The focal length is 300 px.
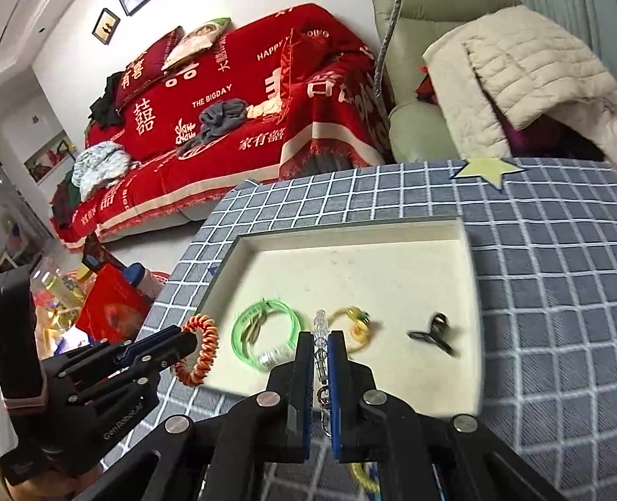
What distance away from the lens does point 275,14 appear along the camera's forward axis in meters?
1.24

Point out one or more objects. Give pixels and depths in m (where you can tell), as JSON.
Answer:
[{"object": "charm", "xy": [353, 325], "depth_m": 0.272}, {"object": "green bangle", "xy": [265, 335]}]

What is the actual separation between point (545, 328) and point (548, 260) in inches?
3.46

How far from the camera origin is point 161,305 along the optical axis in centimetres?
40.7

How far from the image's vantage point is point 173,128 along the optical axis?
5.609 feet

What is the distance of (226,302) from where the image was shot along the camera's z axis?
36.1 cm

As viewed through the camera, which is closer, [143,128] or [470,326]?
[470,326]

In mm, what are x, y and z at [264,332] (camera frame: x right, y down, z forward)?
(-48, 89, 309)

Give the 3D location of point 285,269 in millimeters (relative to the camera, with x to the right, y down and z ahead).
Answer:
(-29, 24, 370)

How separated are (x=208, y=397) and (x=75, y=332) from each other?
54.2 cm

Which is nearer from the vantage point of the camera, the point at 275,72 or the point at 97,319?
the point at 97,319

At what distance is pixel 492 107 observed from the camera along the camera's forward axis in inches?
19.86

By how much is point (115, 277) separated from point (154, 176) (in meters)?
1.03

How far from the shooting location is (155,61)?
145.3 centimetres

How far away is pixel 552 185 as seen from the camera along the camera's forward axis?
31.4cm

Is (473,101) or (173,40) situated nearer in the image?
(473,101)

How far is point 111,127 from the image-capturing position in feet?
6.13

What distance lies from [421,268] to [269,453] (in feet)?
0.91
